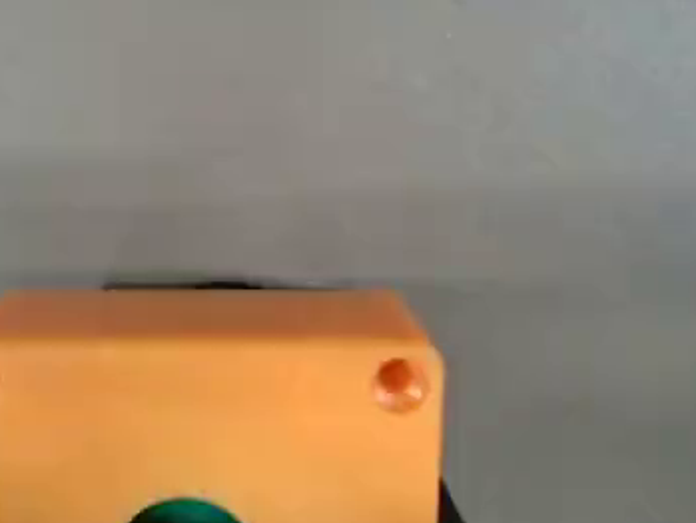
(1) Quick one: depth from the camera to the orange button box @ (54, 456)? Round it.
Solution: roughly 0.11 meters
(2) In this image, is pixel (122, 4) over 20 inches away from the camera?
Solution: nope
